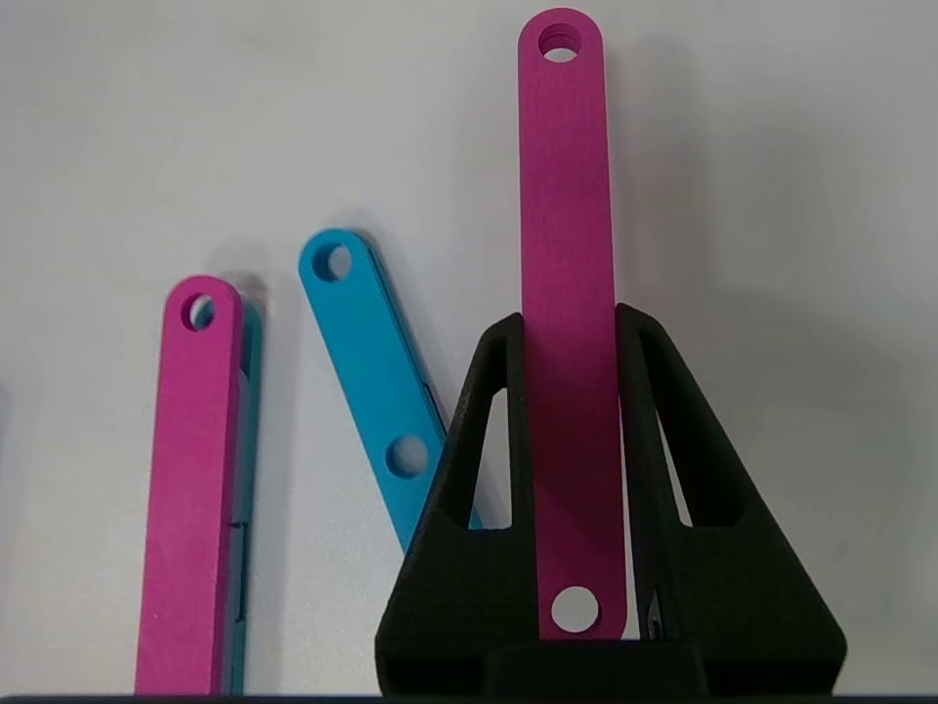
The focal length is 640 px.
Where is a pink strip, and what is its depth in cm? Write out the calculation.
Location: (567, 324)
Edges: (523, 326), (615, 322)
Size in the image = sqrt((615 - 523)^2 + (326 - 322)^2) = 92 px
True size ≈ 1.8 cm
Distance = focal length * true size / size in the image = 640 * 1.8 / 92 = 12.5 cm
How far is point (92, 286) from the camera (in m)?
0.173
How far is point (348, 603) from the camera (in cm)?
15.1
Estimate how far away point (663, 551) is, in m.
0.080
